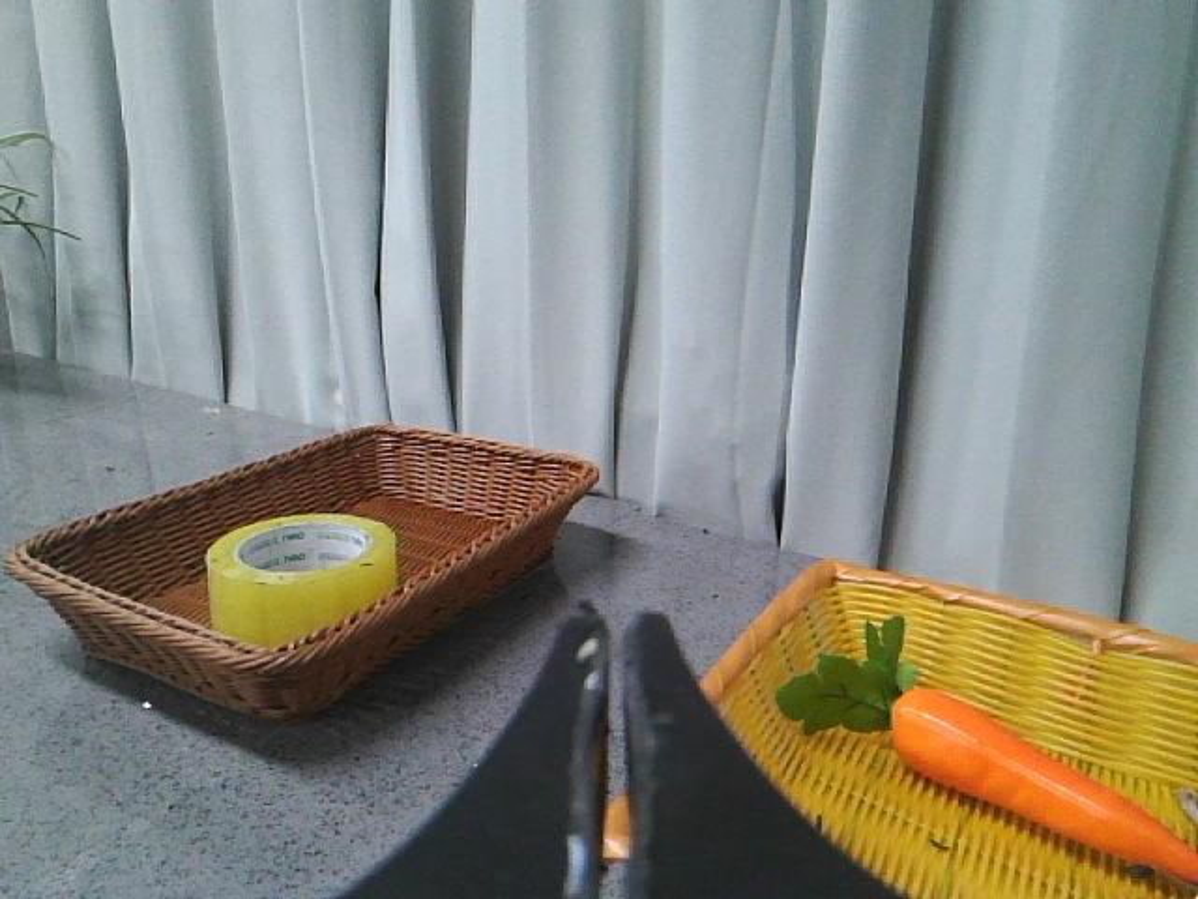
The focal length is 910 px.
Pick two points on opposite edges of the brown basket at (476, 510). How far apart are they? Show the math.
Actual size ~ 33.1 cm
Edges: (88, 653), (590, 485)
Size in the image = sqrt((590 - 88)**2 + (653 - 485)**2) = 529 px
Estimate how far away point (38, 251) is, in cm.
121.1
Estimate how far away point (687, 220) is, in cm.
70.5
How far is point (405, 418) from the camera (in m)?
0.934
